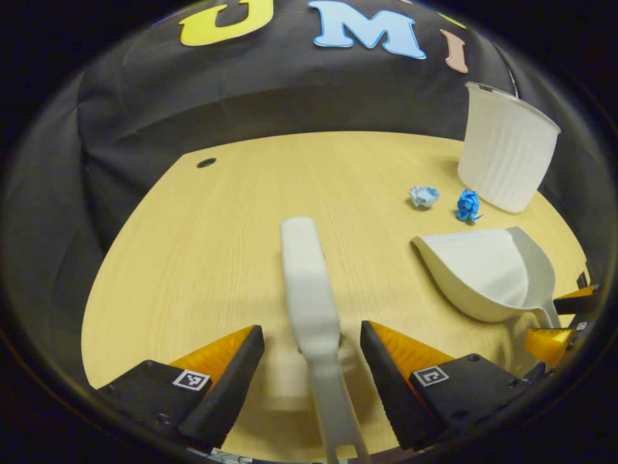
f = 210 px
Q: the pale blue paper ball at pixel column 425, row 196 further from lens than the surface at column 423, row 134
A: no
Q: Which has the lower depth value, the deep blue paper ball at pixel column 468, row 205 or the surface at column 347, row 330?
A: surface at column 347, row 330
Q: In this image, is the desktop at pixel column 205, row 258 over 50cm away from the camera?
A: no
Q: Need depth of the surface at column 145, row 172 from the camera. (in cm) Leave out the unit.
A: 57.6
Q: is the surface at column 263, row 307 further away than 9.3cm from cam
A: yes
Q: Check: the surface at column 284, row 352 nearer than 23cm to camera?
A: yes
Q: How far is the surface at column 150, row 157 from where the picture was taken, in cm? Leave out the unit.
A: 54.1
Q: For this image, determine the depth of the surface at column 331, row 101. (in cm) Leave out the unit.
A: 51.9
